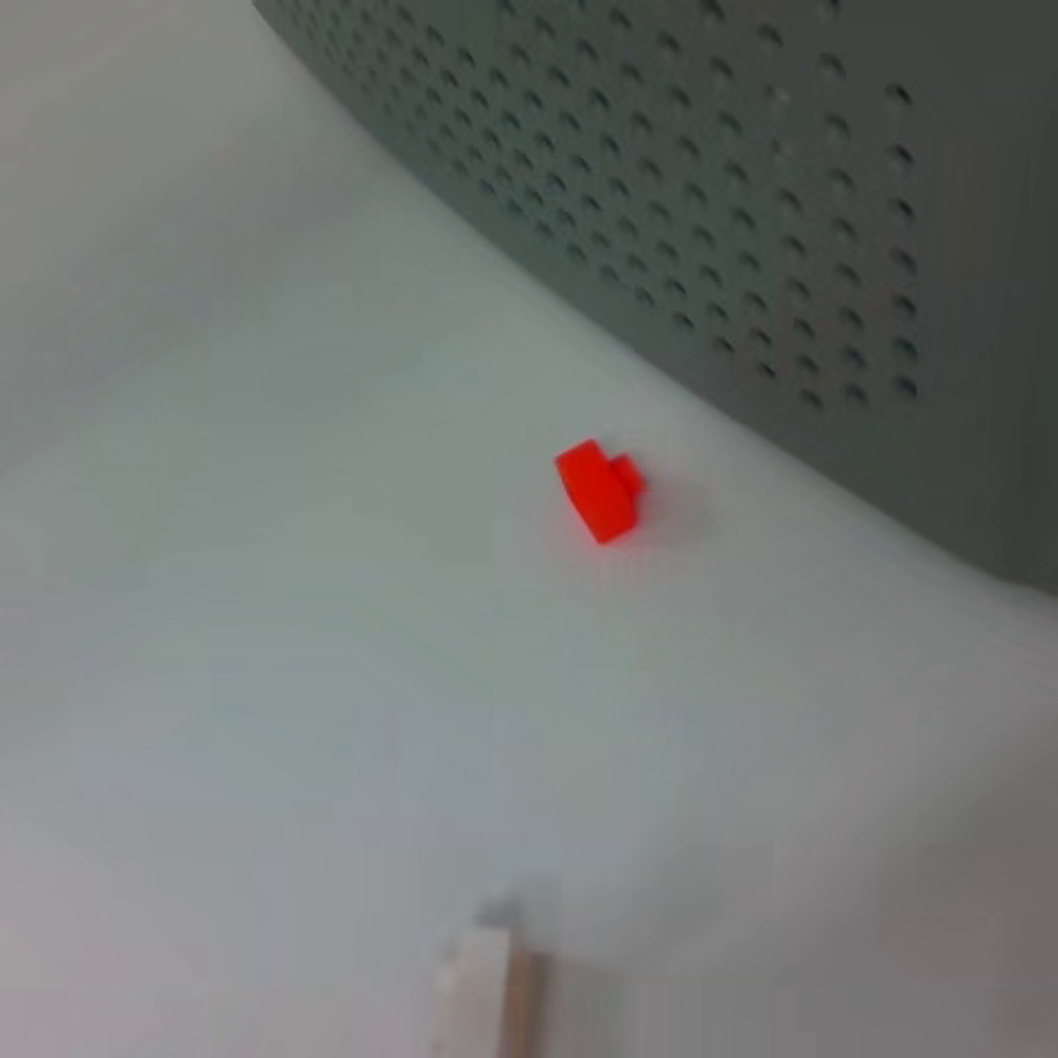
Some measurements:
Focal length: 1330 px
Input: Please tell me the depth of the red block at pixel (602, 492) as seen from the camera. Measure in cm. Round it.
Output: 28 cm
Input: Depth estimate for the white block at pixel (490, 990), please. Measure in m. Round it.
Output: 0.24 m
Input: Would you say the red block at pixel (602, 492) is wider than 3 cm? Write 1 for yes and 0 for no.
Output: 0
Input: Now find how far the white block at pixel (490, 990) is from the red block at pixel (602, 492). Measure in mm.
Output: 103 mm
